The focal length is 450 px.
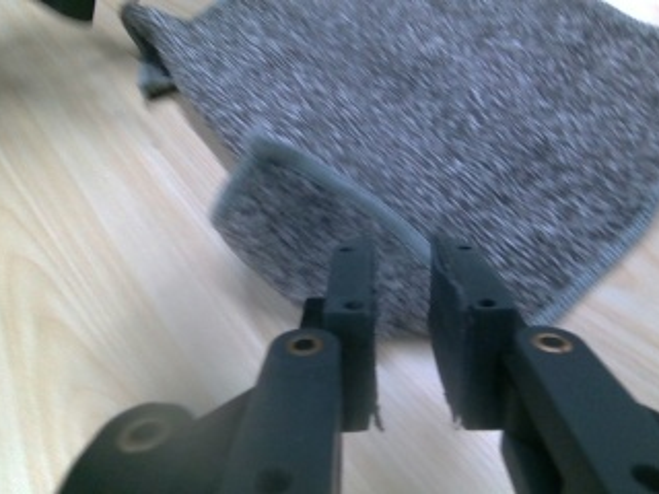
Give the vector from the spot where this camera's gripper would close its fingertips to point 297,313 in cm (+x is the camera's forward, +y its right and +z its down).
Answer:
(5.5, -2.9, 1.8)

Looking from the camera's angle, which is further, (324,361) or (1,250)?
(1,250)

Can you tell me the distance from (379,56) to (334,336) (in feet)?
0.684

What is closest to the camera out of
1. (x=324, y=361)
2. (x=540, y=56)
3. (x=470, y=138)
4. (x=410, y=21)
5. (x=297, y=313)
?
(x=324, y=361)

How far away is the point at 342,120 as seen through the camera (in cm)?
21.6

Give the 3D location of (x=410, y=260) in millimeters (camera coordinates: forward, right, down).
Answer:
(160, 30, 5)

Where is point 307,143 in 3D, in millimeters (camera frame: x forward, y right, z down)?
(209, -10, -48)

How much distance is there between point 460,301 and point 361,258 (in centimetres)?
2.5

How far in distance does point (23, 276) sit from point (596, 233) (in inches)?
9.27

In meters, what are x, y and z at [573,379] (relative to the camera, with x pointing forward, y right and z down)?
(0.059, 0.034, 0.018)

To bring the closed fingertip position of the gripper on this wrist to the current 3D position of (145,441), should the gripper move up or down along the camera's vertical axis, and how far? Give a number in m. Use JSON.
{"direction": "down", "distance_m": 0.019}

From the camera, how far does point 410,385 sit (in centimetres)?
14.4

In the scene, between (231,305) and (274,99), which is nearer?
(231,305)

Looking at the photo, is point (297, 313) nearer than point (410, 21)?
Yes

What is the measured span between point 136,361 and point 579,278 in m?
0.162

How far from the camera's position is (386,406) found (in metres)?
0.142

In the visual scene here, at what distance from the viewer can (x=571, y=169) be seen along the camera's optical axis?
18.0 centimetres

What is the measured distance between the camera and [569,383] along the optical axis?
58 millimetres

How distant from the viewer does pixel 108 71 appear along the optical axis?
287 millimetres

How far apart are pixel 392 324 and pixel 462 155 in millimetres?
88

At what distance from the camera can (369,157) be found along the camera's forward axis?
0.655 ft

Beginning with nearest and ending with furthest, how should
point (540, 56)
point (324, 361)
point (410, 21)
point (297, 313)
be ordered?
point (324, 361) < point (297, 313) < point (540, 56) < point (410, 21)

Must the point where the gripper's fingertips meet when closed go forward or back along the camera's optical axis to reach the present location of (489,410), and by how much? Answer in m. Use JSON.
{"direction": "back", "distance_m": 0.036}

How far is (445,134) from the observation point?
200mm

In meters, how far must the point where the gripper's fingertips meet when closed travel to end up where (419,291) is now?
0.043

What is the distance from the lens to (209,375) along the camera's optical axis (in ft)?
0.522

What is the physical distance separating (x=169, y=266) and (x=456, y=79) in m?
0.162
